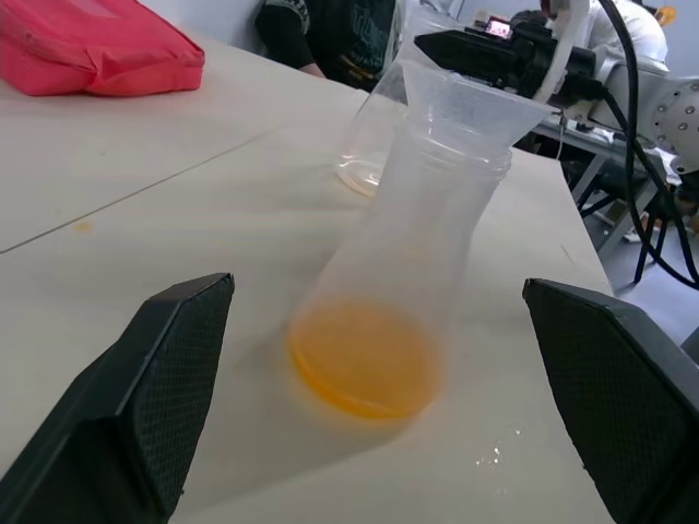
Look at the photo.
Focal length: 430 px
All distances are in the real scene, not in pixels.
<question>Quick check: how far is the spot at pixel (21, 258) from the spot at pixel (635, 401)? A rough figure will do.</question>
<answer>29 cm.</answer>
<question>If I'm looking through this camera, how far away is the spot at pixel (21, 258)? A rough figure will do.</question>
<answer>24 cm.</answer>
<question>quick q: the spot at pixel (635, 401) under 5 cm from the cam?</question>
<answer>No.</answer>
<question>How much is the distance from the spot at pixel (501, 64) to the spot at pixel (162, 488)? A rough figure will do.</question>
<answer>32 cm.</answer>
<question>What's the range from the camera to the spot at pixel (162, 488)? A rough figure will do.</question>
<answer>6 cm.</answer>
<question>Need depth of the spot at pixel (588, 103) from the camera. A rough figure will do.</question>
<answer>33 cm.</answer>
